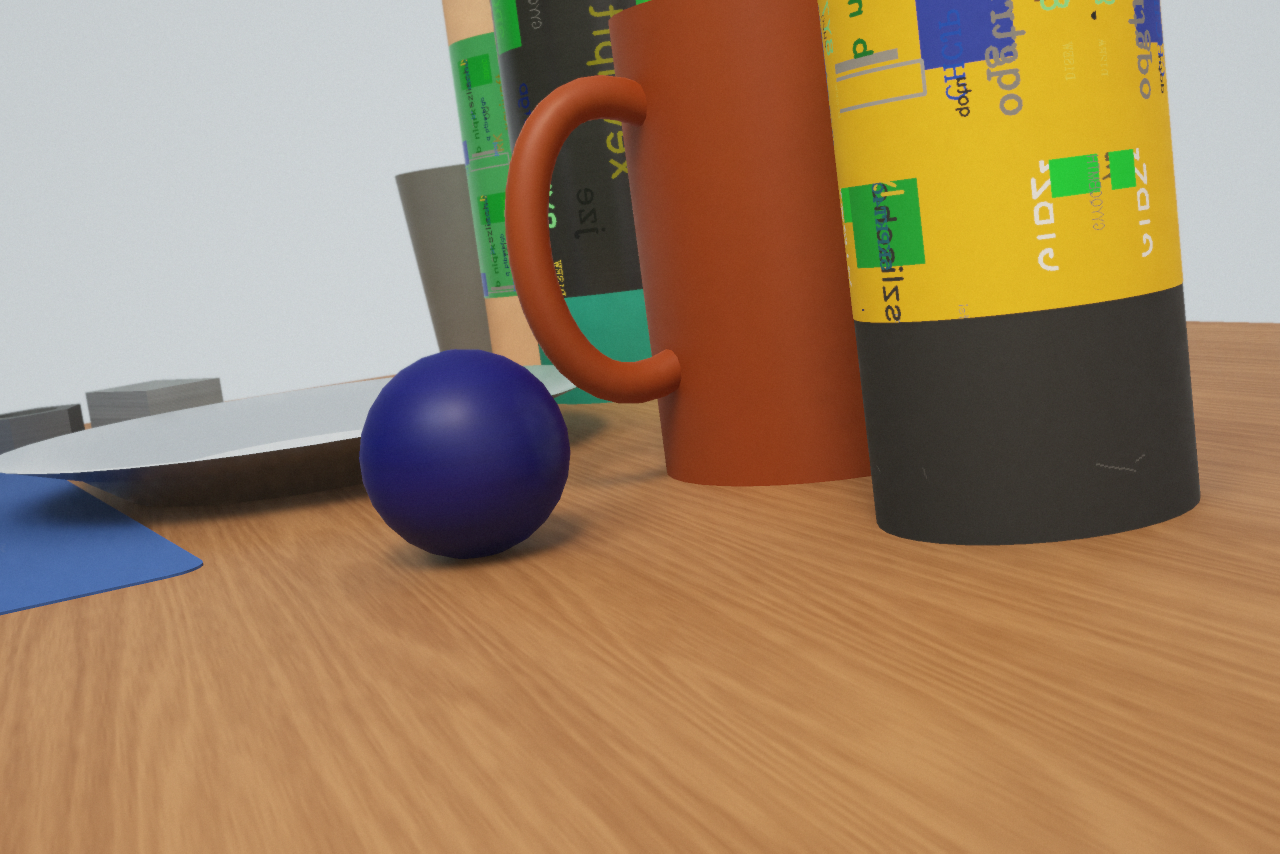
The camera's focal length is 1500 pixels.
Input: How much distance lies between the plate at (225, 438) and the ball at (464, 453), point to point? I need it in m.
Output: roughly 0.264 metres
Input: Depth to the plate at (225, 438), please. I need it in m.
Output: roughly 0.526 metres
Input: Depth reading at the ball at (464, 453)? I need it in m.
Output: roughly 0.287 metres
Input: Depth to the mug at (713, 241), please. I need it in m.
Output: roughly 0.342 metres
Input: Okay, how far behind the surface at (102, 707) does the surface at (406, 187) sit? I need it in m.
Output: roughly 0.515 metres
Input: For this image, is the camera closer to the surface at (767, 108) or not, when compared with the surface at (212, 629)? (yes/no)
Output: no
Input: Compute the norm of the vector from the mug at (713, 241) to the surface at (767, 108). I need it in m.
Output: roughly 0.032 metres
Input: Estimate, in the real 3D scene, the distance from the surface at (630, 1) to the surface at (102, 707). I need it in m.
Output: roughly 0.365 metres
